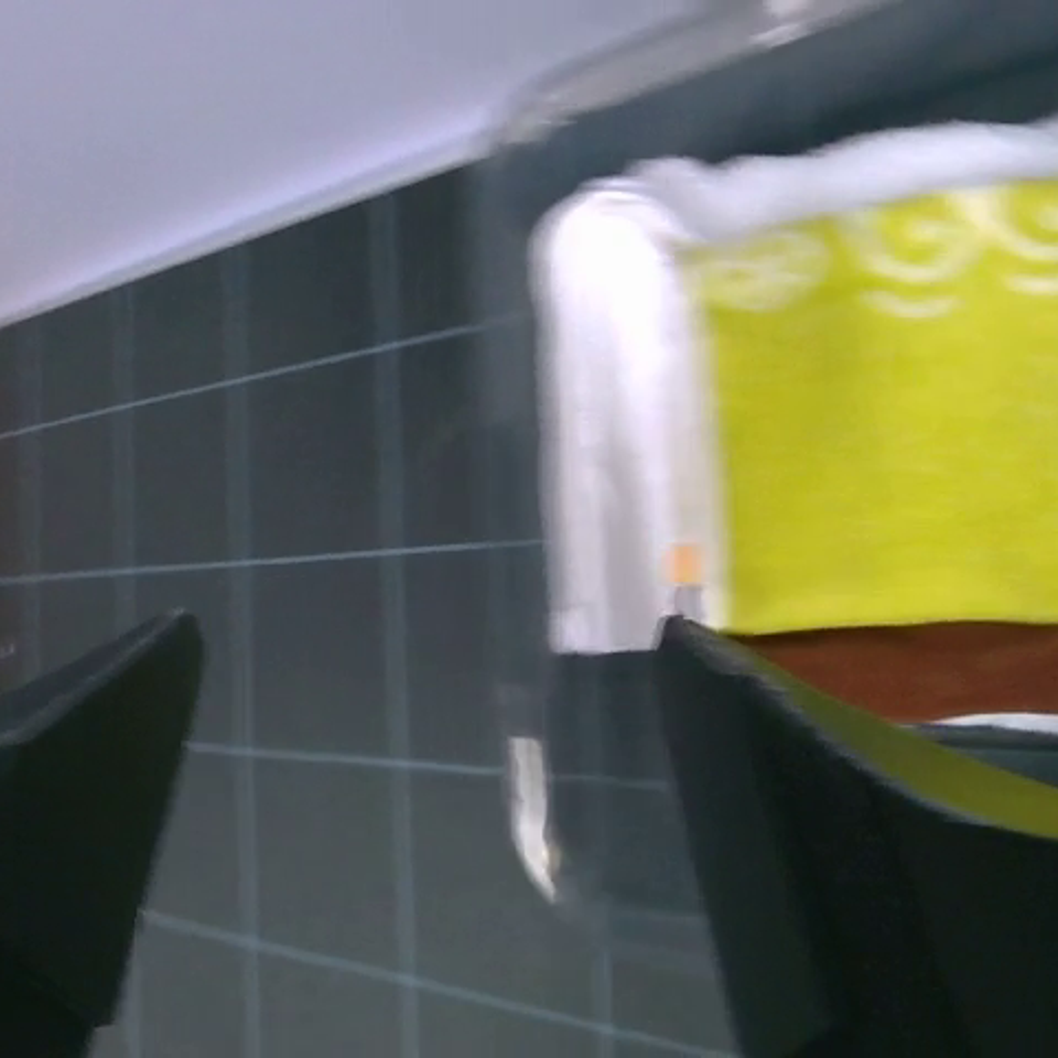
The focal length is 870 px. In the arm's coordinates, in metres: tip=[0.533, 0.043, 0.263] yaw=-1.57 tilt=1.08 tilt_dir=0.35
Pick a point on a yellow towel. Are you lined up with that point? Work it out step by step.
Yellow towel: pixel (929, 358)
Going straight down, the gripper lands at: (747, 626)
Offset right in the image ~ 0.072 m
Offset up in the image ~ 0.080 m
Image right, in the arm's axes = (cos(yaw), sin(yaw)) = (cos(-1.57), sin(-1.57)) = (0.001, -1.000)
Image up, in the arm's axes = (-sin(yaw), cos(yaw)) = (1.000, 0.001)
Move = offset right * image right + offset up * image up = 0.072 * (0.001, -1.000) + 0.080 * (1.000, 0.001) = (0.080, -0.072) m
New position = tip + move = (0.533, 0.043) + (0.080, -0.072) = (0.613, -0.029) m
Distance to move = sqrt(0.080**2 + (-0.072)**2) = 0.108 m
Lined up (within 0.02 m)? 0.108 >= 0.02, so no
